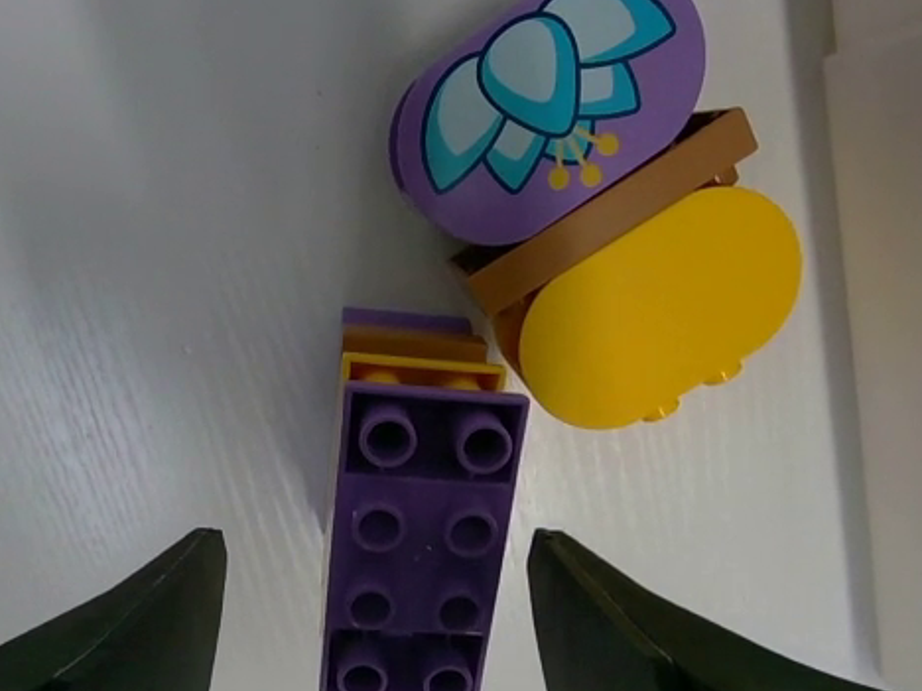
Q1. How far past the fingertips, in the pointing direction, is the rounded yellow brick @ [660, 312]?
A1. about 1.7 inches

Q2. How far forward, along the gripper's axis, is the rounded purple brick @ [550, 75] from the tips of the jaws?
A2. about 2.6 inches

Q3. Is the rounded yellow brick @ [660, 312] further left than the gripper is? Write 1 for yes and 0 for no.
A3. 0

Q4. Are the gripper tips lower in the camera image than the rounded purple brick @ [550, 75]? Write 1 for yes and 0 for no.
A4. 1

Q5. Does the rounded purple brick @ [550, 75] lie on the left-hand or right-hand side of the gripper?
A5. right

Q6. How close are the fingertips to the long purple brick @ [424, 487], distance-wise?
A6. about 0.9 inches

